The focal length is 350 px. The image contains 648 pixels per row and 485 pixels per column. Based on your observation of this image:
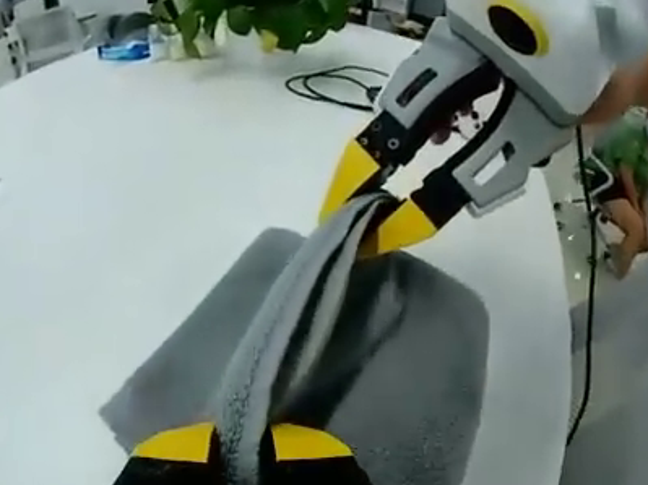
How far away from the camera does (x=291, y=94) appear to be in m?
0.521

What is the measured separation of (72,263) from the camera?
217mm

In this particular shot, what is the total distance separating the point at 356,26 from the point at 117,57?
114.4 cm

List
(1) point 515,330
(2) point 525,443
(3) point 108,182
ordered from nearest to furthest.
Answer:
(2) point 525,443
(1) point 515,330
(3) point 108,182

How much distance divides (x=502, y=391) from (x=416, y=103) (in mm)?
198

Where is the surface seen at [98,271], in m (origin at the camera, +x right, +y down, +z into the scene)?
(-0.167, 0.020, 0.217)

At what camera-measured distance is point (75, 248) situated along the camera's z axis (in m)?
0.227

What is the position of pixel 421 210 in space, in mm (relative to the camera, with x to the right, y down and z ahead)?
(47, -16, 160)

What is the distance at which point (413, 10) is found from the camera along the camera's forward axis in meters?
5.372

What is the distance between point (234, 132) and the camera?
0.398 m

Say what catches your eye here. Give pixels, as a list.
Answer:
- grey towel [397, 360]
- black cable [340, 81]

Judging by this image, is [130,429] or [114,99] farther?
[114,99]

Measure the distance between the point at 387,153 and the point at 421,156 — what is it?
0.295 metres

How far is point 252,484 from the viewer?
0.082 metres

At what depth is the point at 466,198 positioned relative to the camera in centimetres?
15.3

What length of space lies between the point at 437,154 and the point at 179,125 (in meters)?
0.345

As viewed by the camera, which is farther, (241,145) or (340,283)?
(241,145)

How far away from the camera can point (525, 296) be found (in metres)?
0.287
